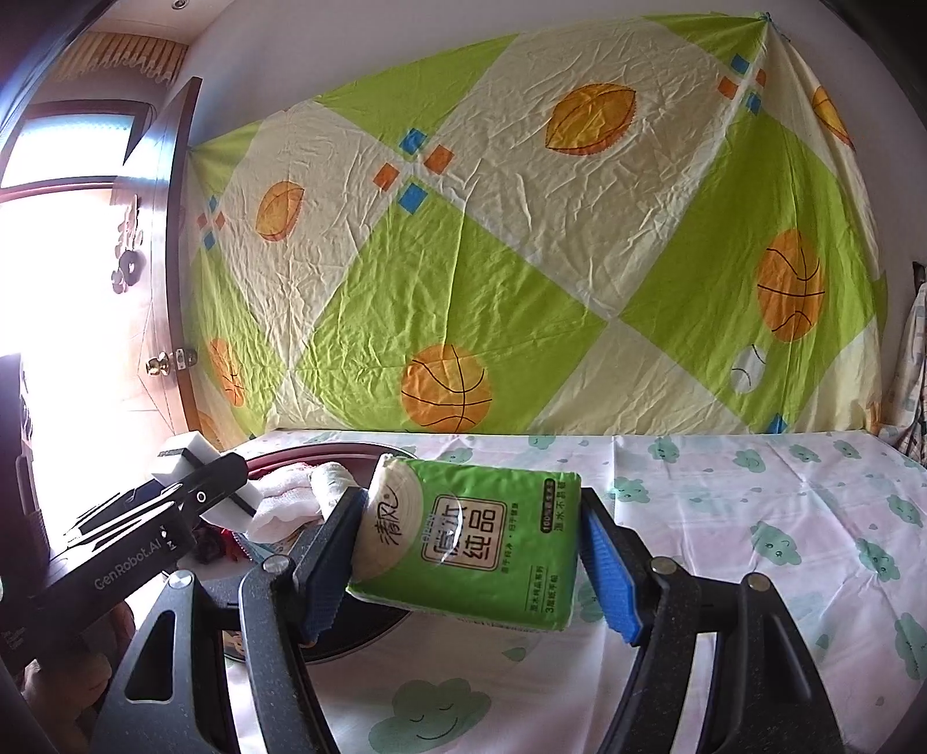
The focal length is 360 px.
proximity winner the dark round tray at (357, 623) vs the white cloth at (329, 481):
dark round tray
